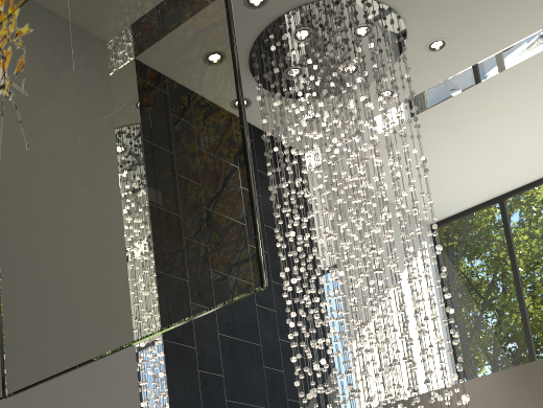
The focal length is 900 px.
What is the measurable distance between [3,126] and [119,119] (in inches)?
10.0

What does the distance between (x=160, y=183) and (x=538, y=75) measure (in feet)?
26.9

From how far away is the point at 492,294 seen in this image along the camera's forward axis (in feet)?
34.7

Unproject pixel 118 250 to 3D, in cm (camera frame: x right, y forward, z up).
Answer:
(-19, 110, -6)

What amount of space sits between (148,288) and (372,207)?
5.82 meters

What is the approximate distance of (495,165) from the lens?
10226 millimetres

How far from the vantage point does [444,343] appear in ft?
34.5

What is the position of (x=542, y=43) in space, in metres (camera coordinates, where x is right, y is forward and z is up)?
(2.29, 8.38, 1.29)

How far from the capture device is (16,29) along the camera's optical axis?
4.50 feet

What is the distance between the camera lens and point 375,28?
7.84m

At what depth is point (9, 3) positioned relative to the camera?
1.40m

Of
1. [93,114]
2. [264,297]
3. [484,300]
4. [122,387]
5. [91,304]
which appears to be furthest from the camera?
[484,300]

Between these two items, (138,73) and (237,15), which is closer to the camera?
(138,73)

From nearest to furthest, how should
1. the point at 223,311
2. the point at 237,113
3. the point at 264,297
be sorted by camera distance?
the point at 237,113 < the point at 223,311 < the point at 264,297

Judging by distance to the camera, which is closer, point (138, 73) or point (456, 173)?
point (138, 73)

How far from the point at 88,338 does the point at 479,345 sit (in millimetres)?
9833

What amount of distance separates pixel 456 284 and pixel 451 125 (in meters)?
2.31

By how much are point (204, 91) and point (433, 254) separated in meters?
5.86

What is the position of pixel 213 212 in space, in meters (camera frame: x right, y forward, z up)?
(-0.06, 1.02, -0.01)

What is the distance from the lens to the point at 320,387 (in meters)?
6.31

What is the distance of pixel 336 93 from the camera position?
8183mm

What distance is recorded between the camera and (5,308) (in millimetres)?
1219
